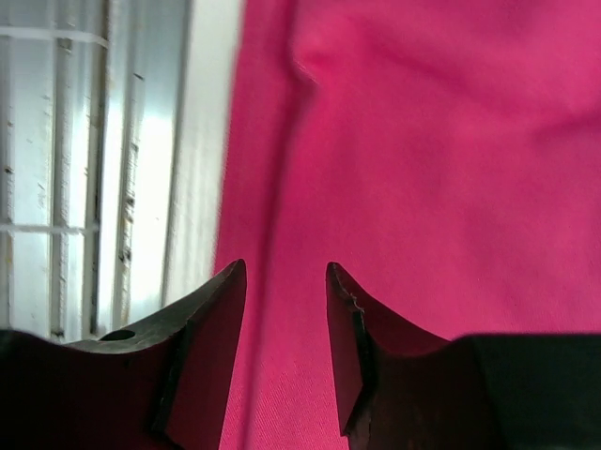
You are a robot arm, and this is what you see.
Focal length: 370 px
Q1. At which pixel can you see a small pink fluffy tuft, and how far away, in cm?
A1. The camera can't see the small pink fluffy tuft from here.

Q2. Any cloth in view?
A2. Yes

